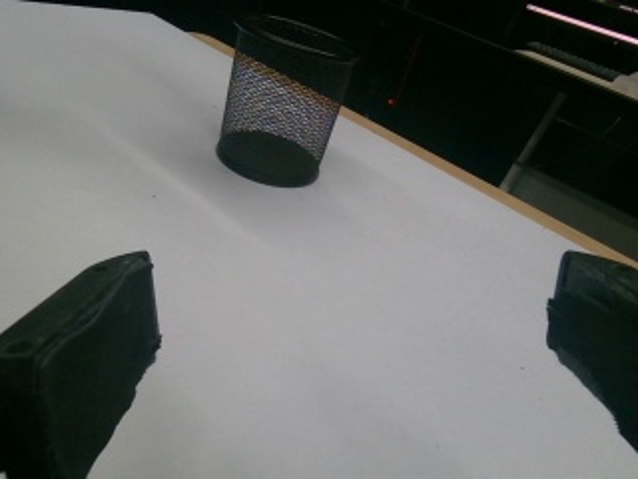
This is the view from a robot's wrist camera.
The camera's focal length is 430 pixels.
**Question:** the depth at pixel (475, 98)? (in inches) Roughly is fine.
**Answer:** Approximately 66 in

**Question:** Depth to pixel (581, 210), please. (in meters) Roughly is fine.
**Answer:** Approximately 1.55 m

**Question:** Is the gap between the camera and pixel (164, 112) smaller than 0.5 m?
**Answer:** Yep

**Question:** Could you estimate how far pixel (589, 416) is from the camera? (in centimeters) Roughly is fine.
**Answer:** Approximately 21 cm

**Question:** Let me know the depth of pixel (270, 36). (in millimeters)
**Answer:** Approximately 260 mm

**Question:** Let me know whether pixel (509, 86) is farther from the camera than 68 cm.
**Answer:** Yep

